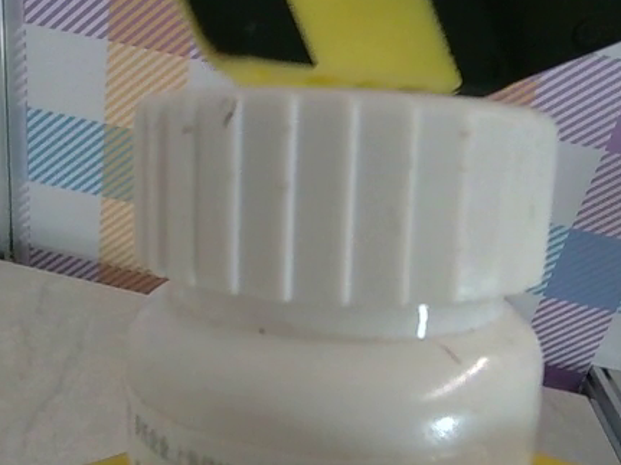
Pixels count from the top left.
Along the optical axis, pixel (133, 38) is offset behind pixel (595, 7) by 47.8 cm.
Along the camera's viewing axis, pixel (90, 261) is 70.0 cm out.
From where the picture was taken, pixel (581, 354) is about 67.4 cm away.
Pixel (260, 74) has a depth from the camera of 9.4 cm.
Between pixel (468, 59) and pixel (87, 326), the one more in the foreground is pixel (468, 59).
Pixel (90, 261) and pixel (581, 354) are 61.2 cm apart.
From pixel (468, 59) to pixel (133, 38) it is 54.5 cm.
